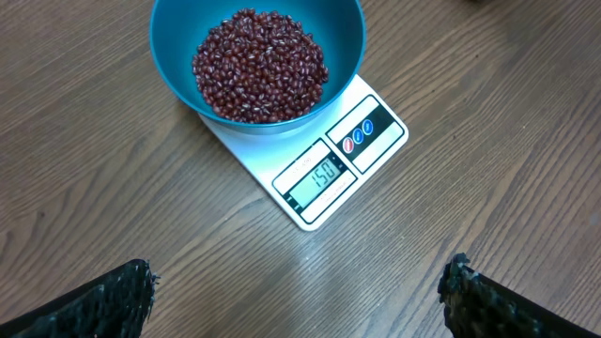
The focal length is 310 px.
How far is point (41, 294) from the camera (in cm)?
27.0
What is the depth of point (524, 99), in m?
0.35
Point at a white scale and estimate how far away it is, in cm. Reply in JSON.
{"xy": [312, 163], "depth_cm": 29.7}
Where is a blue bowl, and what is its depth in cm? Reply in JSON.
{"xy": [184, 18], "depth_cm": 26.5}
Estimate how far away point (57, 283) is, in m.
0.27
